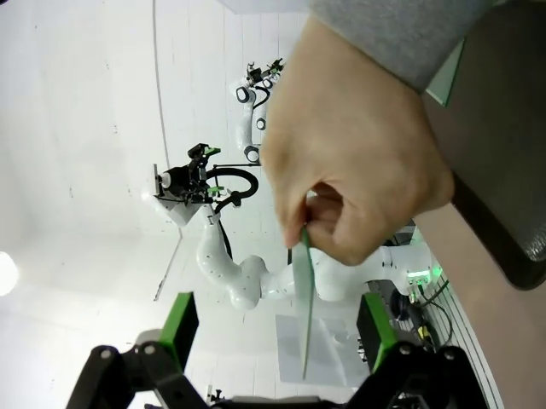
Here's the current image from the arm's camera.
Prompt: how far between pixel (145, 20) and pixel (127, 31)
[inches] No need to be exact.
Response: I get 9 inches.

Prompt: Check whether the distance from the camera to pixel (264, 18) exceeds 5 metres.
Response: nope

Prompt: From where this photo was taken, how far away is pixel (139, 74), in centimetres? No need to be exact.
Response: It's 269 centimetres away.

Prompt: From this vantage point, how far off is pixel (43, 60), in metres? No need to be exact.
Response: The depth is 2.46 metres.

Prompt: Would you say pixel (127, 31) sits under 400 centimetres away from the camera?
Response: yep

